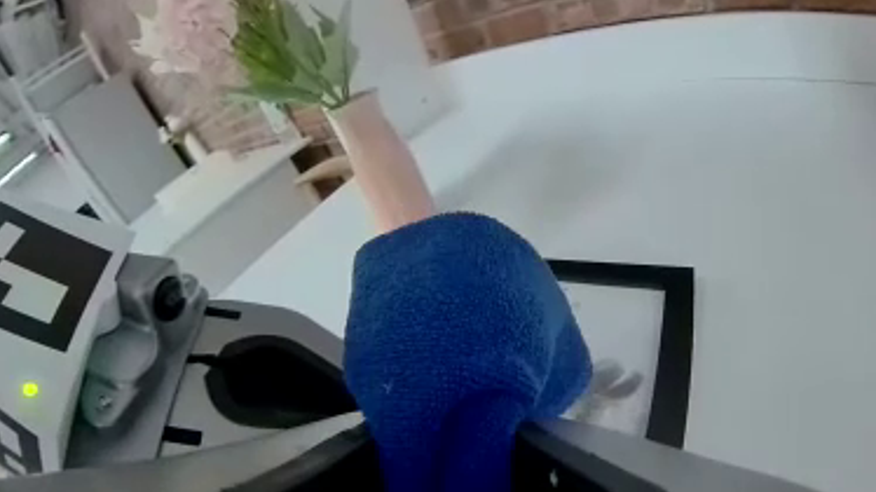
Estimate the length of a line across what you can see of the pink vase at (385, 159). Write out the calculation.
Real size ≈ 4.8 cm
Edges: (355, 172), (409, 149)
Size in the image = √((409 − 355)² + (172 − 149)²) = 59 px
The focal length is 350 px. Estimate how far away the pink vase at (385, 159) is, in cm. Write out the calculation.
Distance from the camera = focal length × real size / size in the image = 350 × 4.8 / 59 = 28.5 cm
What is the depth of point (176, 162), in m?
1.832
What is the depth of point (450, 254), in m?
0.104
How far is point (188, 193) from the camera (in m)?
1.154
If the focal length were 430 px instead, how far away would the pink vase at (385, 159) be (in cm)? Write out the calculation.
Distance from the camera = focal length × real size / size in the image = 430 × 4.8 / 59 = 35.0 cm
